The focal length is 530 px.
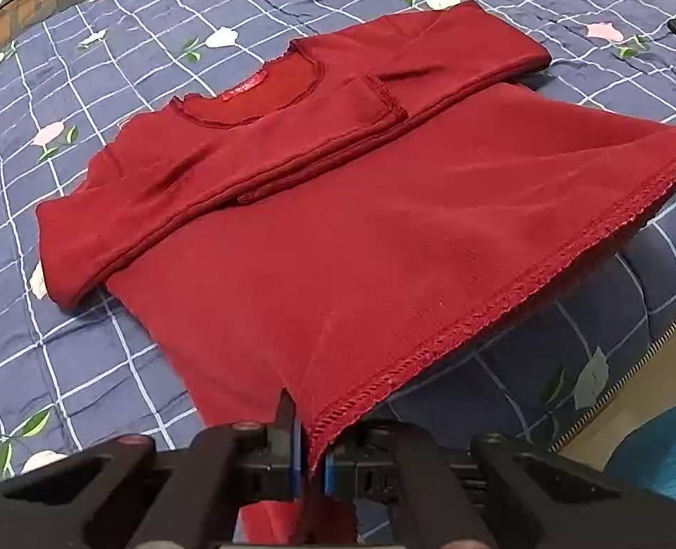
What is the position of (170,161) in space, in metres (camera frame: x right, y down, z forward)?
(-0.153, -0.104, 0.454)

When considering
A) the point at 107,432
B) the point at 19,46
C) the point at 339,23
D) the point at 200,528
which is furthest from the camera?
the point at 19,46

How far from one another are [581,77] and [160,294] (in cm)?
44.8

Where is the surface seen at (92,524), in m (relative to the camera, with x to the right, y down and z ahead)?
(-0.035, 0.036, 0.062)

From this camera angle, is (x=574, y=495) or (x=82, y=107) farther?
(x=82, y=107)

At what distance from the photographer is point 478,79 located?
17.65 inches

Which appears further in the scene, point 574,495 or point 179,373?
point 179,373

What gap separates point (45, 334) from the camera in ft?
1.314

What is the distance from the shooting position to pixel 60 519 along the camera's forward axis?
0.060 metres

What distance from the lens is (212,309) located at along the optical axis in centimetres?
35.6

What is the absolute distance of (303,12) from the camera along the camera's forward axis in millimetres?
623

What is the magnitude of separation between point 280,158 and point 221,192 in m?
0.056

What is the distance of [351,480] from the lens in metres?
0.101

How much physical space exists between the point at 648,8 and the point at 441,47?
0.324 m

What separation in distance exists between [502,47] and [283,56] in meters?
0.244

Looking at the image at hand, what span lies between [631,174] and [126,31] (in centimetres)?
75.1

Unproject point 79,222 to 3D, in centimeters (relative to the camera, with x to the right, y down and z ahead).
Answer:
(-23.4, -4.8, 43.2)

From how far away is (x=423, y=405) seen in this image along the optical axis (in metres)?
0.324

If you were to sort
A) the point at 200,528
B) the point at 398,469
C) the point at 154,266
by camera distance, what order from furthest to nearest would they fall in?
the point at 154,266, the point at 398,469, the point at 200,528

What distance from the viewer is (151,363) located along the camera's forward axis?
0.369 meters

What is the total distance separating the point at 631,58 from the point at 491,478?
22.35 inches

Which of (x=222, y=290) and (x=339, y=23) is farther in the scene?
(x=339, y=23)

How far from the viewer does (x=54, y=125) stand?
0.587 metres
